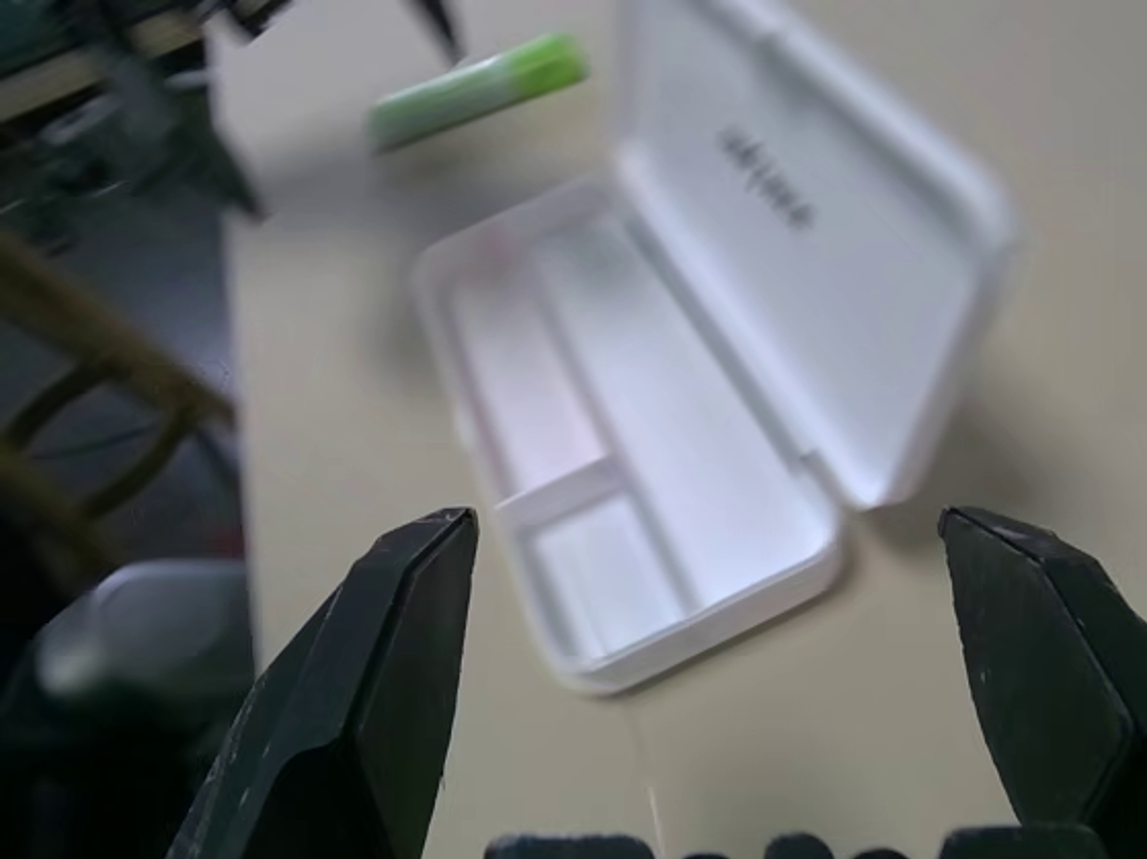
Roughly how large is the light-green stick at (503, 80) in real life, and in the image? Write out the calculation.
Real size ≈ 11.3 cm
Endpoints: (367, 129), (582, 52)
Size in pixels = √((582 - 367)² + (129 - 52)²) = 228 px
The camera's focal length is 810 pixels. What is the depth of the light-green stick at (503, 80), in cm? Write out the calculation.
Distance from the camera = focal length × real size / size in pixels = 810 × 11.3 / 228 = 40.1 cm
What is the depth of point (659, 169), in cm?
28.8
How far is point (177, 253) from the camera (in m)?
1.81
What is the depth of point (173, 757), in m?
0.41
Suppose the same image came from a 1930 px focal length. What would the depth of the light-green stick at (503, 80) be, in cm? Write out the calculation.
Distance from the camera = focal length × real size / size in pixels = 1930 × 11.3 / 228 = 95.7 cm
